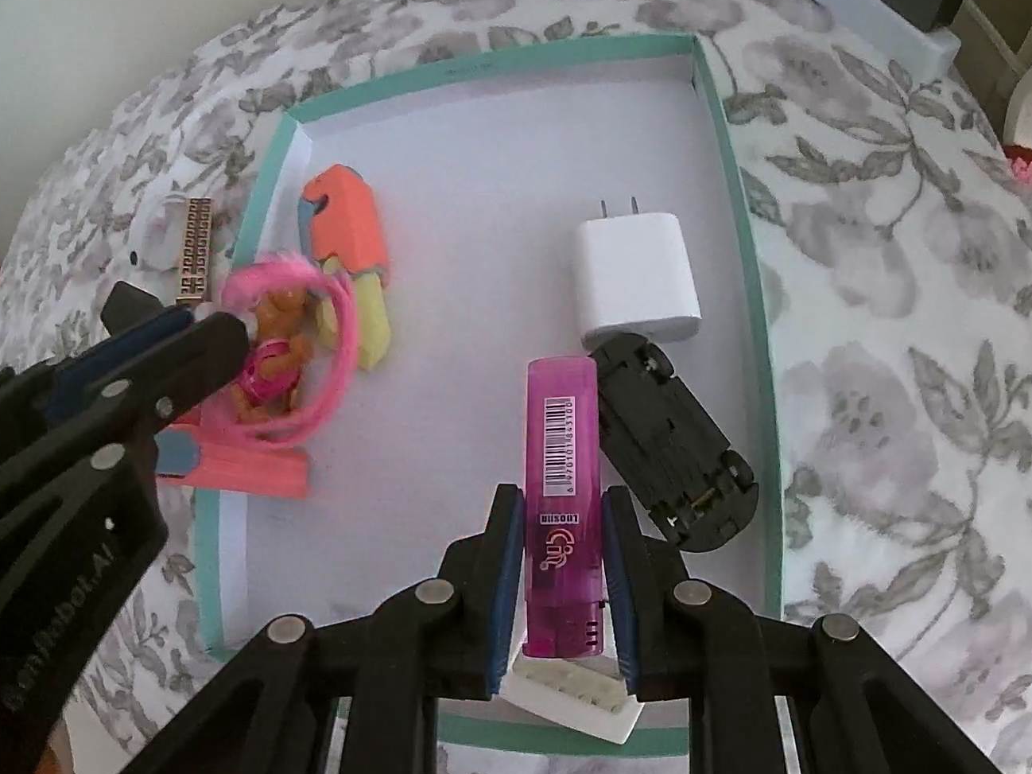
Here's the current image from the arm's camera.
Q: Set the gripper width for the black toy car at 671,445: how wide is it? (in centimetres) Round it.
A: 3 centimetres.
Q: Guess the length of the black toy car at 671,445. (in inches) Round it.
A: 3 inches.
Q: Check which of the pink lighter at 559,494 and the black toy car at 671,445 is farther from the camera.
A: The black toy car.
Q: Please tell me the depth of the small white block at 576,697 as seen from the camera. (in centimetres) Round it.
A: 13 centimetres.
